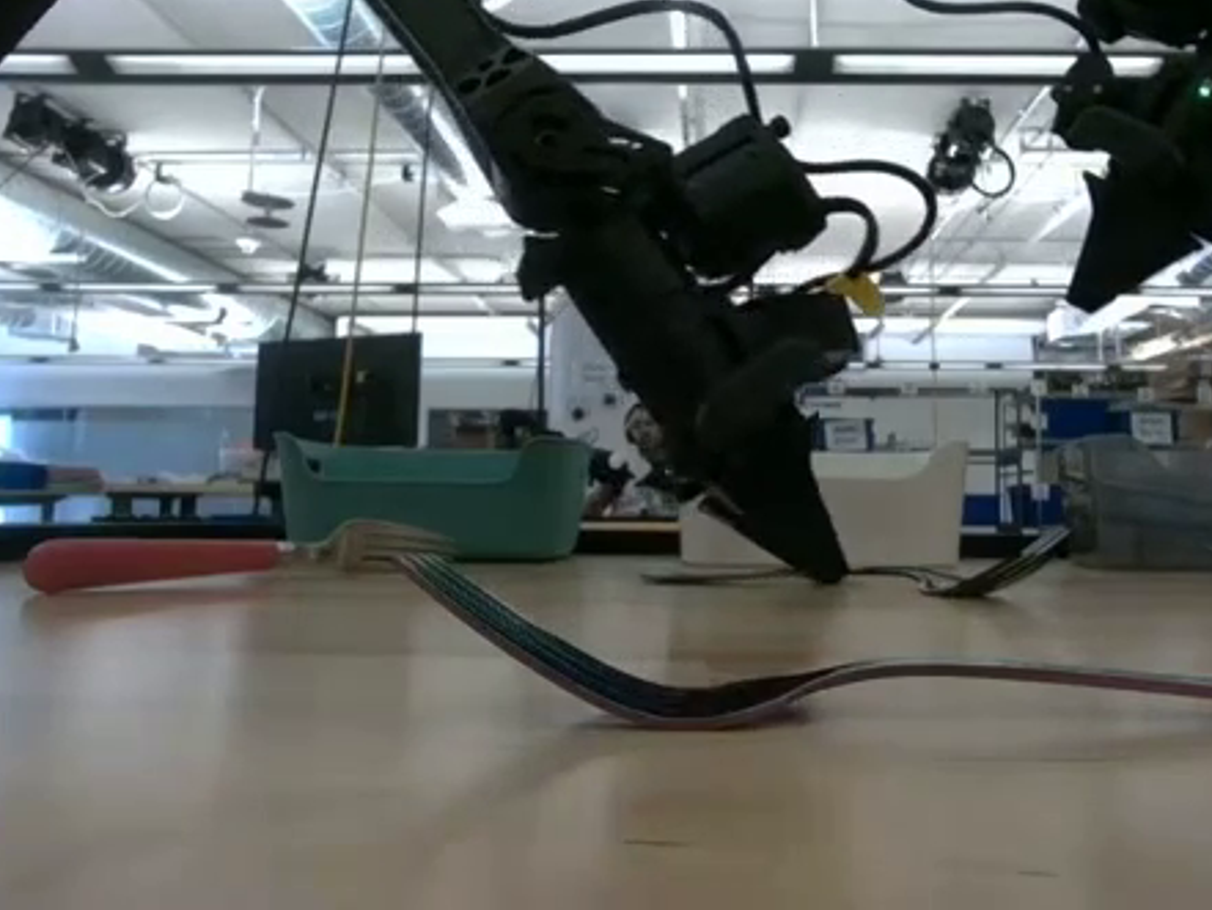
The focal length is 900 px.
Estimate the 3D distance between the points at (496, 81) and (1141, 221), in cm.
36.2
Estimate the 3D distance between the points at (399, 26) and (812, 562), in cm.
31.8
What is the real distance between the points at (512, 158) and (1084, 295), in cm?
34.7
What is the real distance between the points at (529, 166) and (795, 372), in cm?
16.4
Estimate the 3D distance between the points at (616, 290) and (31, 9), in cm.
30.4
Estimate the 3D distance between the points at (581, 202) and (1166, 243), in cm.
36.1
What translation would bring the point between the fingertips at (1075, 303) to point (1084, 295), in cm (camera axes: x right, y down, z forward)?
-0.3, -0.3, -1.9
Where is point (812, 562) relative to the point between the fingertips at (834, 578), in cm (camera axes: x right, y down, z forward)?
-1.2, -1.0, -1.6
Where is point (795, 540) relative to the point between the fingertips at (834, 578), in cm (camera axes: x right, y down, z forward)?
-2.0, -2.1, -1.7
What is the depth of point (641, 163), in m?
0.428
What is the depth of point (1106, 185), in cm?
51.2
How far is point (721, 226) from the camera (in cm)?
44.2
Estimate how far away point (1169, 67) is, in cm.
51.9
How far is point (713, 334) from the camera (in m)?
0.428
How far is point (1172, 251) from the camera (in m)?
0.547
